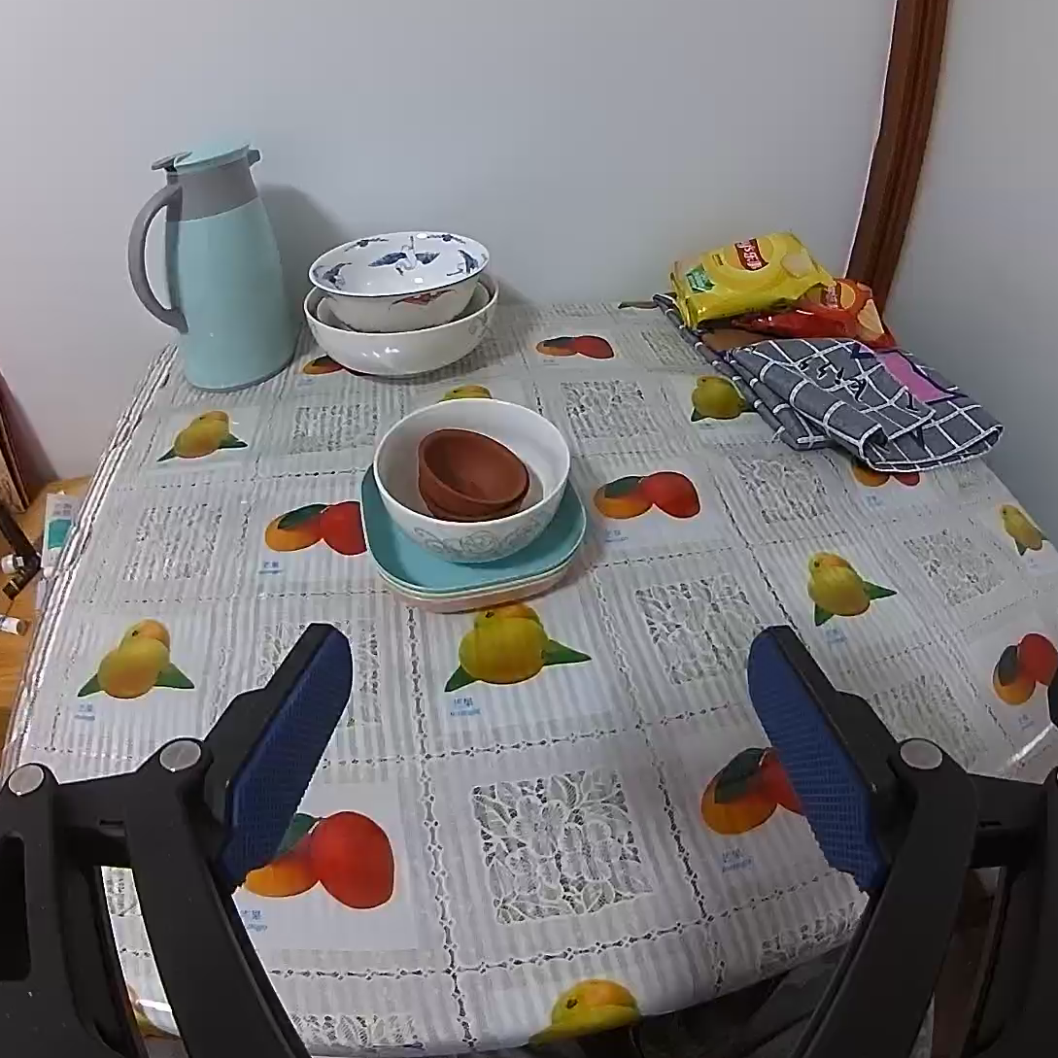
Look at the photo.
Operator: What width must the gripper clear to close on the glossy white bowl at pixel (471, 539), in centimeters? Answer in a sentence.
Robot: The width of the glossy white bowl at pixel (471, 539) is 12.0 centimeters.
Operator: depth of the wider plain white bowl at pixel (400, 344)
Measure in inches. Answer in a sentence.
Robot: Looking through the camera, the wider plain white bowl at pixel (400, 344) is about 20.0 inches away.
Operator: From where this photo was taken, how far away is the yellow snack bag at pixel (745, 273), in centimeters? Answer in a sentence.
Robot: The camera sees the yellow snack bag at pixel (745, 273) at a depth of 64.0 centimeters.
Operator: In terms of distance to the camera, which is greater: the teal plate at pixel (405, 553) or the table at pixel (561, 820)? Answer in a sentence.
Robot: Between the table at pixel (561, 820) and the teal plate at pixel (405, 553), the one that lies farther from the camera is the teal plate.
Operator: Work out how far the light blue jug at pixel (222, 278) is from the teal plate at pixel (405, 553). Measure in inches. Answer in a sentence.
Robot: The distance from the light blue jug at pixel (222, 278) to the teal plate at pixel (405, 553) is 13.1 inches.
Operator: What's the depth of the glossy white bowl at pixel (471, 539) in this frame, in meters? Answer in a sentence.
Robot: The glossy white bowl at pixel (471, 539) appears at a camera distance of 0.337 meters.
